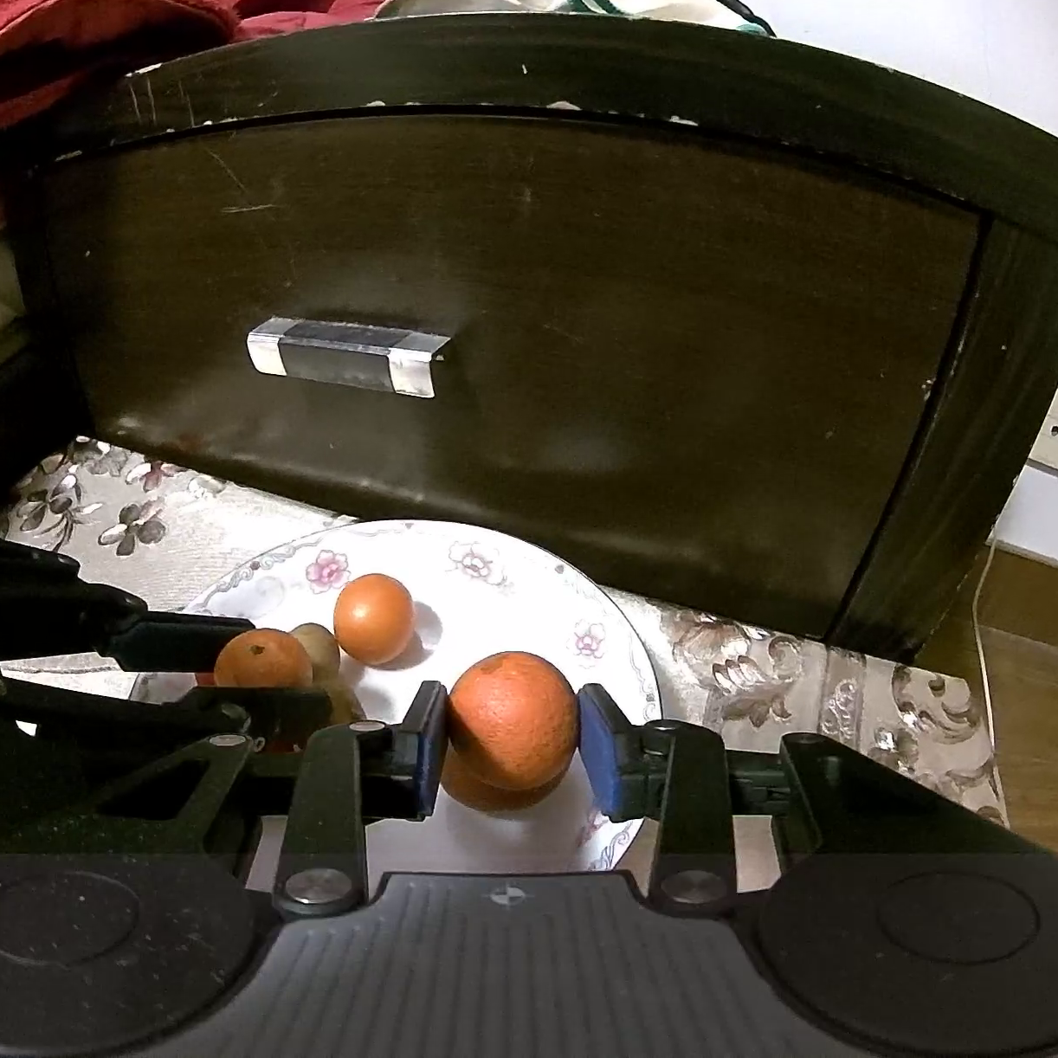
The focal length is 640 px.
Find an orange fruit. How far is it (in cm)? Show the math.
Location: (514, 716)
Edges: (512, 652), (512, 790)
Apparent size = 790 - 652 = 138 px
Actual size ≈ 2.9 cm
Depth = focal length * actual size / apparent size = 640 * 2.9 / 138 = 13.4 cm
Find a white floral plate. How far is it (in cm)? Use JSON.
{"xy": [486, 595], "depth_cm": 25.2}
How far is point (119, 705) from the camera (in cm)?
11.3
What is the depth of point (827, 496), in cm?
22.0
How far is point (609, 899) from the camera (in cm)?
5.5
